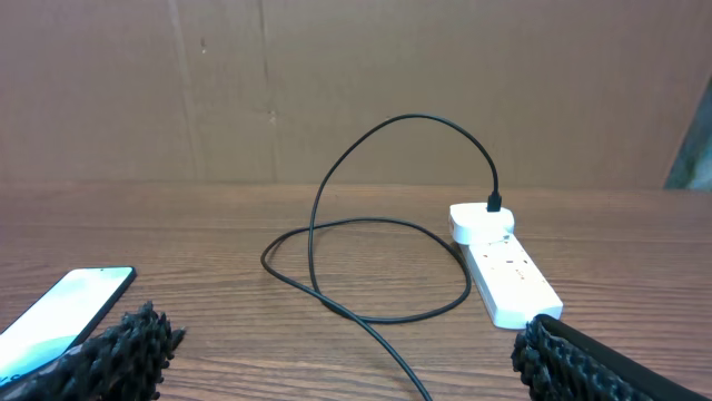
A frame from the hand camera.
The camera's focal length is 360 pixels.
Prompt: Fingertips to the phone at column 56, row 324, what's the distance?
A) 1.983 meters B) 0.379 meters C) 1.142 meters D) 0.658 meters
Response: B

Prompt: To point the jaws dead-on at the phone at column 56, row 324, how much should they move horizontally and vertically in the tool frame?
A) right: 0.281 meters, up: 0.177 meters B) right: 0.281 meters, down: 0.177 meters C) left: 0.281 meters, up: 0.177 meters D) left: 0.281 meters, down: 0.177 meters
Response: D

